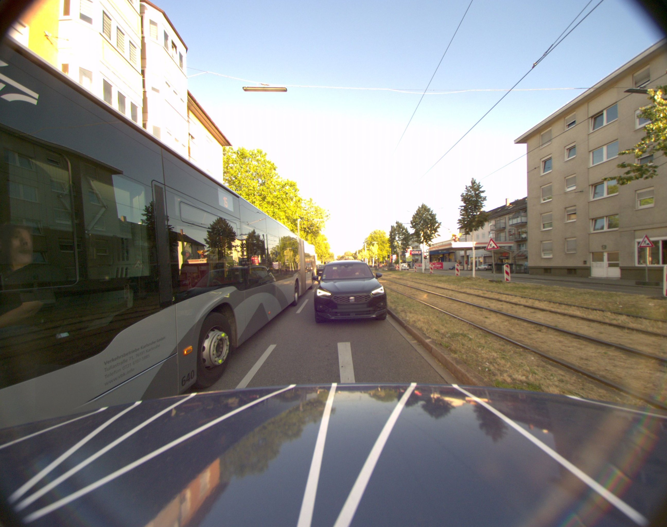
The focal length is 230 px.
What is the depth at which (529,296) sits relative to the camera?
1023cm

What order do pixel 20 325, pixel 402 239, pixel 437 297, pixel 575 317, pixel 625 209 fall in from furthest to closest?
pixel 402 239
pixel 625 209
pixel 437 297
pixel 575 317
pixel 20 325

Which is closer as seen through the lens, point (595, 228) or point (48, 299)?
point (48, 299)

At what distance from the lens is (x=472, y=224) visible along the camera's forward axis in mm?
16746

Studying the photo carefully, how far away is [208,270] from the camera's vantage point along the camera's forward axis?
5763mm

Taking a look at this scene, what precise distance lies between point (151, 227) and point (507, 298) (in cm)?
1200

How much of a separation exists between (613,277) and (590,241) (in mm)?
3174

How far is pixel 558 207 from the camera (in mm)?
21374

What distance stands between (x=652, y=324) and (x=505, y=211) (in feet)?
175

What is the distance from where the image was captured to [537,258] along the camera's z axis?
2368cm

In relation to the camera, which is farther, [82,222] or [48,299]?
[82,222]

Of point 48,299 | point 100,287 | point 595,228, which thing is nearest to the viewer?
point 48,299

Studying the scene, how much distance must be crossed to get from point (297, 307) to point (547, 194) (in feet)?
88.8

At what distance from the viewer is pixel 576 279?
60.6ft

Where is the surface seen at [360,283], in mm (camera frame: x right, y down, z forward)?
(703, 482, 6300)

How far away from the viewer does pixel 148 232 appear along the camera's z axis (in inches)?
81.0

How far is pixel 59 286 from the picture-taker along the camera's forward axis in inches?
64.3

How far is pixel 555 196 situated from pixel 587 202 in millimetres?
2868

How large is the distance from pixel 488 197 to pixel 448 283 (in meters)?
6.60

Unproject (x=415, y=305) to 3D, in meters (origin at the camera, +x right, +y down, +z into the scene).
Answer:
(2.89, 1.42, 8.42)

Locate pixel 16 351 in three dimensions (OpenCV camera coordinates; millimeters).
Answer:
(-1988, 532, 1464)

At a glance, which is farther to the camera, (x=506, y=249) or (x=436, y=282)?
(x=506, y=249)

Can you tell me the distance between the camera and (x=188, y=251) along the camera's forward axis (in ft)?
21.3
